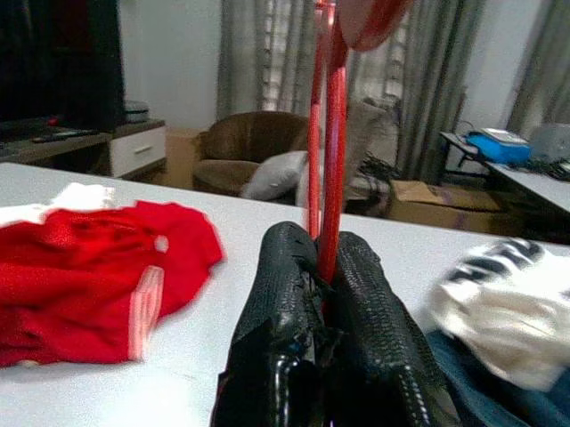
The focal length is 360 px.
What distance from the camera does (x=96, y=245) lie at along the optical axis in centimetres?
40.7

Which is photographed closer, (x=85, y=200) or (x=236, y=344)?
(x=236, y=344)

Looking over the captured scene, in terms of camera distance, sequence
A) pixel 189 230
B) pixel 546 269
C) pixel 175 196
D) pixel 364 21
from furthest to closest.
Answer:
pixel 175 196 > pixel 189 230 > pixel 546 269 > pixel 364 21

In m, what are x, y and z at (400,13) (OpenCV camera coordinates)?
(0.021, -0.035, 0.062)

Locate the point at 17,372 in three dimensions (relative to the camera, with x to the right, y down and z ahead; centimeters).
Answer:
(-24.3, 14.8, 33.0)

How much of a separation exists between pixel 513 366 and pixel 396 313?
25.3 cm

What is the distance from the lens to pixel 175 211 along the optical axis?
2.011ft

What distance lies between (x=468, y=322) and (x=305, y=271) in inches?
11.66

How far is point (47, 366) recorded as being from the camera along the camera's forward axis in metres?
0.339

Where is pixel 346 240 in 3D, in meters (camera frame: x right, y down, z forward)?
(0.015, 0.007, 0.083)

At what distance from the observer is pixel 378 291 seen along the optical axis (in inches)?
2.67

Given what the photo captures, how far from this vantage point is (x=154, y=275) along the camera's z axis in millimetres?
438

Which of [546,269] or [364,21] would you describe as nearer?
[364,21]

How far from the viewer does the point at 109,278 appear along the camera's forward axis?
15.16 inches

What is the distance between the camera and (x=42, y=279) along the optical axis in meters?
0.343

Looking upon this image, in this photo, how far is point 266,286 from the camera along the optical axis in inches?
2.68

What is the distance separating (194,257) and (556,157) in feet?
4.681

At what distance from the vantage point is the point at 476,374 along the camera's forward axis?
29.2 cm

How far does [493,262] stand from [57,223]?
535 millimetres

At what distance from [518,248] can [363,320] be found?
553mm

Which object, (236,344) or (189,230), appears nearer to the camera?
(236,344)

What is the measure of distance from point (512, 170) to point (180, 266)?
1301 mm

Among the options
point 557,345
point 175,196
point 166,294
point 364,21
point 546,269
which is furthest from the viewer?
point 175,196
